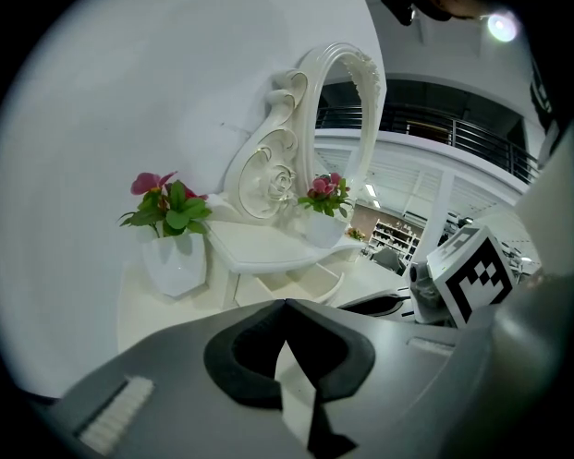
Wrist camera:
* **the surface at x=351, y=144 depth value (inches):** 95.4
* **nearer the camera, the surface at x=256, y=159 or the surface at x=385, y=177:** surface at x=256, y=159
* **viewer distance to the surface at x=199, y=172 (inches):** 7.5
